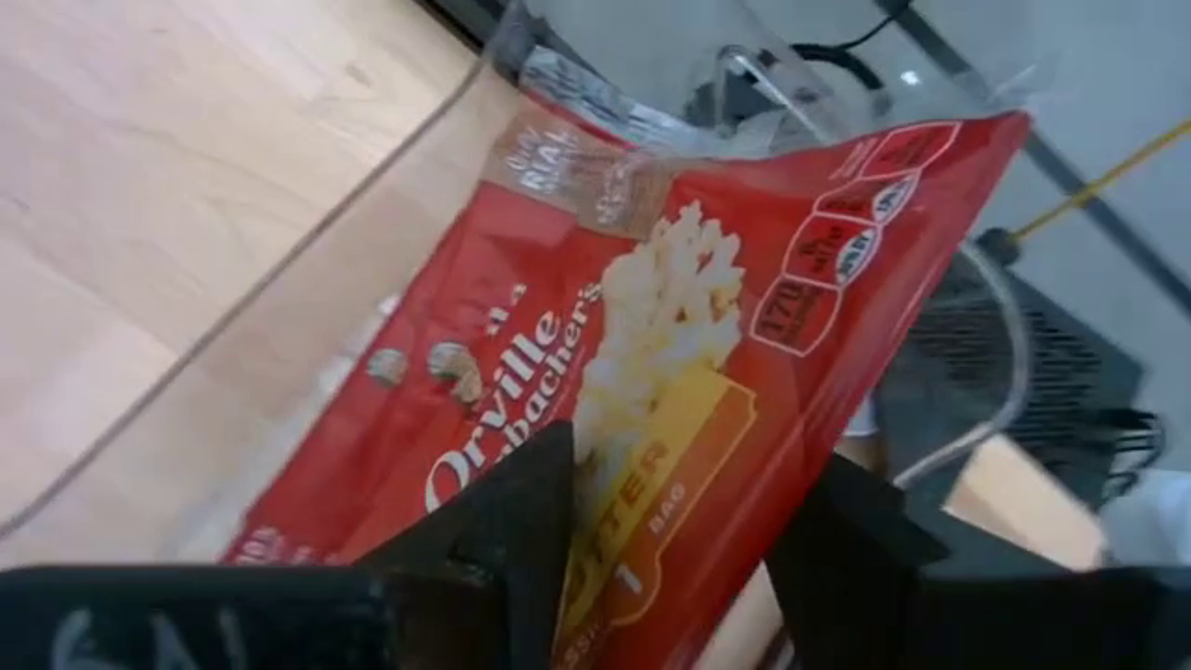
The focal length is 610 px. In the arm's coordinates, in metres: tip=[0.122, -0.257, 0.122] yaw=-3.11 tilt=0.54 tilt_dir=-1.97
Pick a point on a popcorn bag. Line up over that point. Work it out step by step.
Popcorn bag: pixel (667, 300)
Where the gripper would land: (656, 441)
Error right in the picture ~ 0.000 m
Error up in the picture ~ 0.025 m
Picture right, in the arm's axes = (cos(yaw), sin(yaw)) = (cos(-3.11), sin(-3.11)) = (-1.000, -0.032)
Picture up, in the arm's axes = (-sin(yaw), cos(yaw)) = (0.032, -1.000)
Move = error right * picture right + error up * picture up = 0.000 * (-1.000, -0.032) + 0.025 * (0.032, -1.000) = (0.001, -0.025) m
New position = tip + move = (0.122, -0.257) + (0.001, -0.025) = (0.123, -0.282) m
Length of the move = sqrt(0.001**2 + (-0.025)**2) = 0.025 m
Lined up before the move (within 0.02 m)? 0.025 >= 0.02, so no
